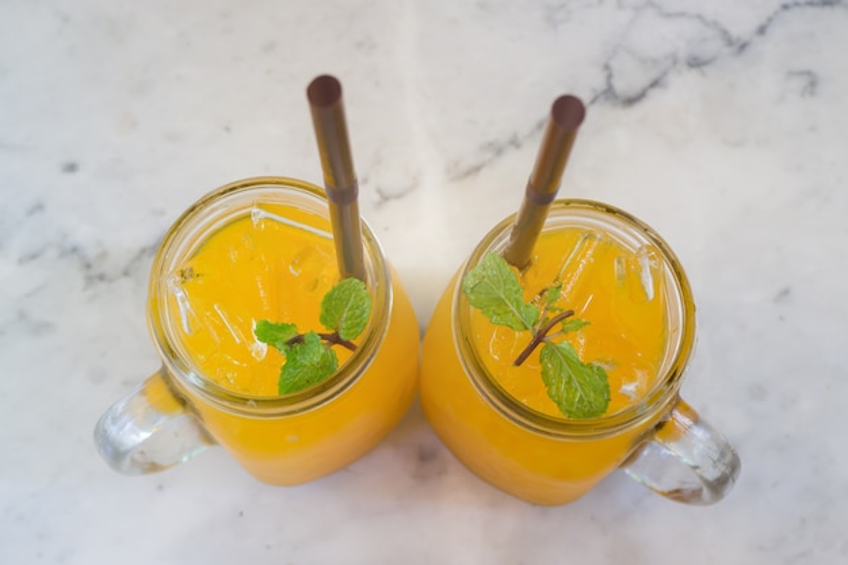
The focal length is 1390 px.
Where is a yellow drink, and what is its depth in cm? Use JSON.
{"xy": [286, 289], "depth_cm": 46.6}
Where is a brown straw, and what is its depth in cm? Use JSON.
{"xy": [339, 172], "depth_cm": 39.5}
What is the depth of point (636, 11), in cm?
59.5
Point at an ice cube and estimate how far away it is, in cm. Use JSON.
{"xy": [281, 220], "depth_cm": 47.3}
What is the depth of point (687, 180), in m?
0.57
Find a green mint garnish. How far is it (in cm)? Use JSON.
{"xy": [527, 317], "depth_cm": 43.2}
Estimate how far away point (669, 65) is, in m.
0.59
